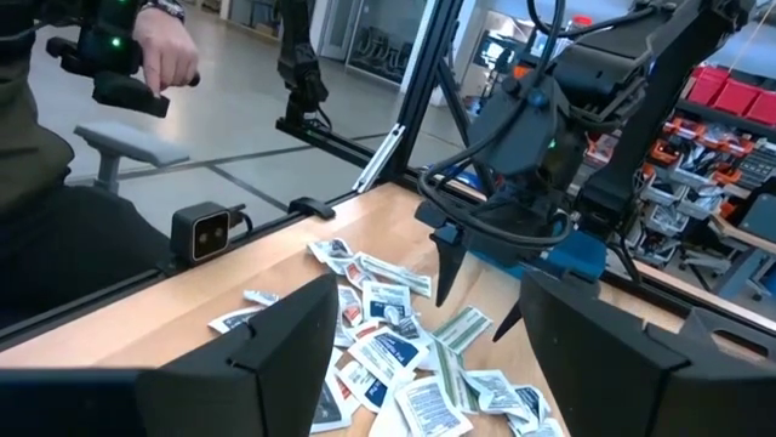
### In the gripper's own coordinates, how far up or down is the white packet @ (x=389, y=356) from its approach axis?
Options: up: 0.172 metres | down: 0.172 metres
down: 0.172 metres

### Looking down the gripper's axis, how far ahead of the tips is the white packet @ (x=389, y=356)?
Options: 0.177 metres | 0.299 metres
0.177 metres

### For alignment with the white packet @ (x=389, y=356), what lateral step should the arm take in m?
left: 0.012 metres

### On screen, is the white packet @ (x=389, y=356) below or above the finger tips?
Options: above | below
below

